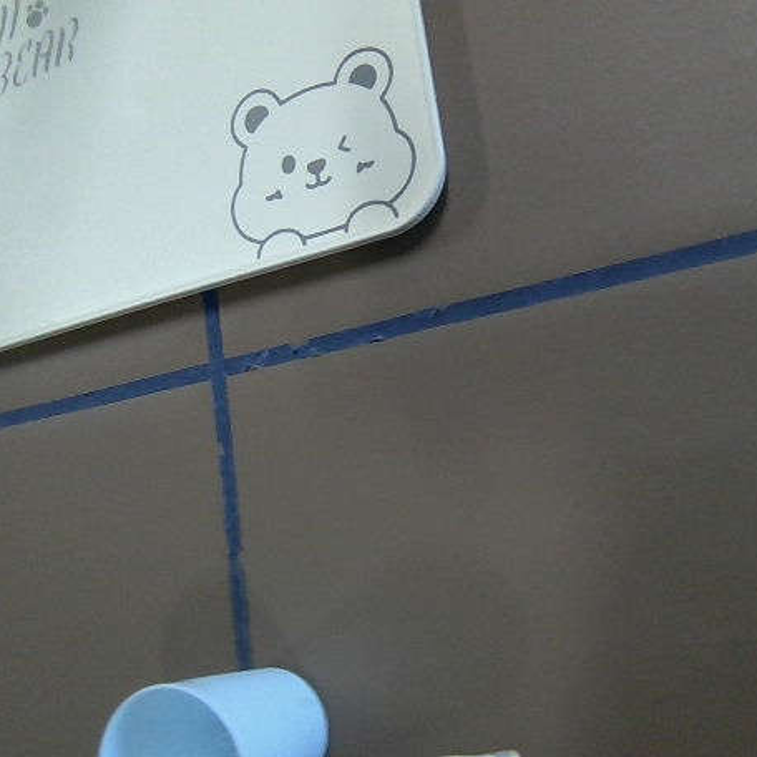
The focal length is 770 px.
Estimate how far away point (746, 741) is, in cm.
30.5
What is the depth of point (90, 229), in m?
0.47
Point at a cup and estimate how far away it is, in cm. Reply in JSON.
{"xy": [238, 734], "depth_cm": 30.7}
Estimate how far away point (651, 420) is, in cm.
33.2
